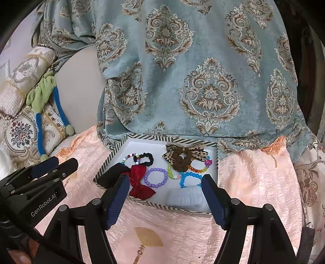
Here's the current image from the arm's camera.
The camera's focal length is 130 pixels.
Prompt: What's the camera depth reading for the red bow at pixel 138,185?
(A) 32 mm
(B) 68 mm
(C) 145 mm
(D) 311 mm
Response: D

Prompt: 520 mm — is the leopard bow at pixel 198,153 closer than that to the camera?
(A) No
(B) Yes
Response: B

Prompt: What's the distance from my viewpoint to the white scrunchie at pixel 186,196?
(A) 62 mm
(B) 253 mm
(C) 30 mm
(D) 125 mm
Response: B

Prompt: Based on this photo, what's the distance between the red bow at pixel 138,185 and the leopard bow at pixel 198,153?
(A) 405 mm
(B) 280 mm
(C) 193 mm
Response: C

